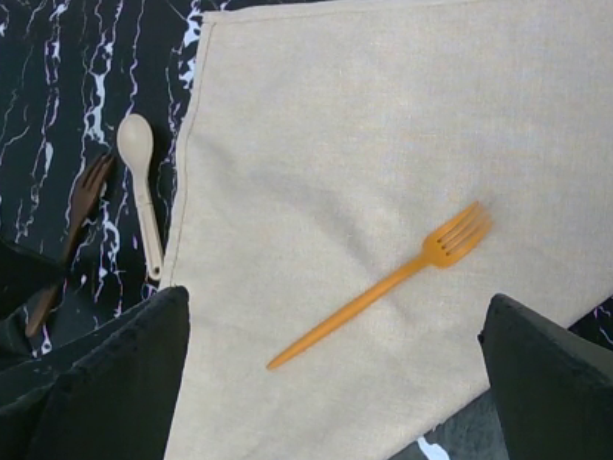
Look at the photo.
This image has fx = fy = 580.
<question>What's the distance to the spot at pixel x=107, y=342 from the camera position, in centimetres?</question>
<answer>Close to 10.8 cm.</answer>
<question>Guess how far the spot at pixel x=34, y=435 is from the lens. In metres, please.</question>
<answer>Close to 0.078 m.</answer>
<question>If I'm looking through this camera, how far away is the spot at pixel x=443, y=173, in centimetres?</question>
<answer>36.1 cm or so.</answer>
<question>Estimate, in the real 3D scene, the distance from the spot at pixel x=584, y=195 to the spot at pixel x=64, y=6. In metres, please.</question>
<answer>Roughly 0.480 m.</answer>
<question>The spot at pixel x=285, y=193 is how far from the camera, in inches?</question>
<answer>Its depth is about 16.1 in.</answer>
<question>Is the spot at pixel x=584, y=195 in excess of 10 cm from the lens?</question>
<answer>yes</answer>
